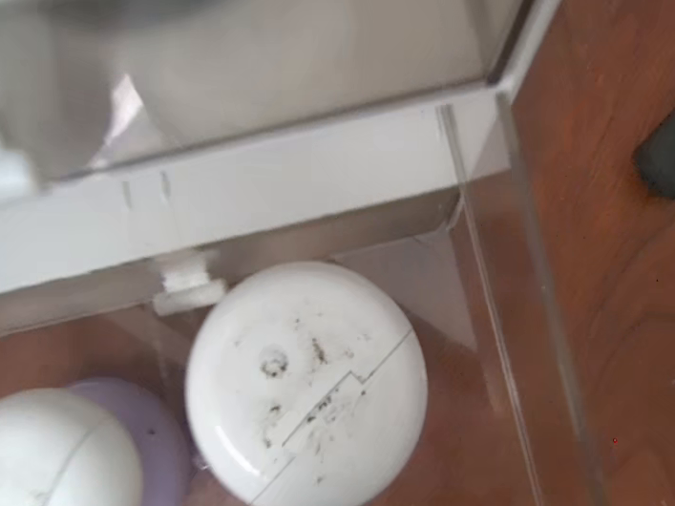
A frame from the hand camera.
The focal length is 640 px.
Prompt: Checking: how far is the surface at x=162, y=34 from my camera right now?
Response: Roughly 7.4 cm

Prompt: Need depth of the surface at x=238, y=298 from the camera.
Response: Roughly 12.6 cm

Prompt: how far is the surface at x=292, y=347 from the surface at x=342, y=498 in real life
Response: Roughly 2.8 cm

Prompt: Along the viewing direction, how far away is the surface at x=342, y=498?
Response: Roughly 11.8 cm

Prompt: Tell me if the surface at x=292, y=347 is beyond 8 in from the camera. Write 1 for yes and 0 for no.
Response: 0

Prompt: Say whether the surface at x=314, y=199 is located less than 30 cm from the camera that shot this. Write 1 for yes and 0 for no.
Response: 1

